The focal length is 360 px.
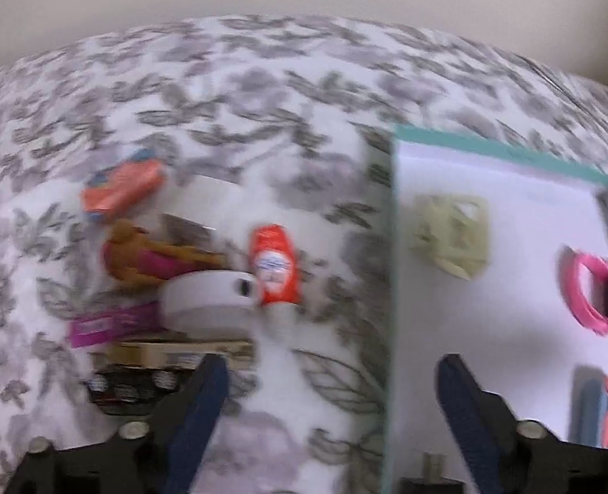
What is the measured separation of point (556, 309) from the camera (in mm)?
206

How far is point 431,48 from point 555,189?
227 mm

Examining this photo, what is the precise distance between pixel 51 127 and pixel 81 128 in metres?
0.06

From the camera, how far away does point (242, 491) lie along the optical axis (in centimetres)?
16.4

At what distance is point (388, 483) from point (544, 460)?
0.11 meters

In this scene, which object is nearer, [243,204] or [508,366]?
[508,366]

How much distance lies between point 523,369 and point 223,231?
0.22 m

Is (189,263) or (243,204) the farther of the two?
(243,204)

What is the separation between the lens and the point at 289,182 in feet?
0.87

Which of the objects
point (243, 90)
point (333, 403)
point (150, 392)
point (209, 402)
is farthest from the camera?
point (243, 90)

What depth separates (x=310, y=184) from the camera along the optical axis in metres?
0.26

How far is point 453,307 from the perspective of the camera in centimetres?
21.2

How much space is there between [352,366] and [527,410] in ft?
0.39

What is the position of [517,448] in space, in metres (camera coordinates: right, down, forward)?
(0.049, 0.046, 0.062)

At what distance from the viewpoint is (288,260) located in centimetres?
21.4

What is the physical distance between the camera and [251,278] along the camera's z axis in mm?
188

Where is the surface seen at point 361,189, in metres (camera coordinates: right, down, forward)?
(0.042, -0.043, 0.260)

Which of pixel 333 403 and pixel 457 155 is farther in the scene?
pixel 457 155

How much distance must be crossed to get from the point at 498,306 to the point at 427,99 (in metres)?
0.21

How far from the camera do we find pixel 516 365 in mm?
190

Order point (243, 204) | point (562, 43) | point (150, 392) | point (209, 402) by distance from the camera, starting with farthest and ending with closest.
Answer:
1. point (562, 43)
2. point (243, 204)
3. point (150, 392)
4. point (209, 402)

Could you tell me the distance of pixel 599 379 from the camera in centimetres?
16.4

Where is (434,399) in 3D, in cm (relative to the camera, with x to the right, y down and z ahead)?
(7.6, 8.9, 18.5)
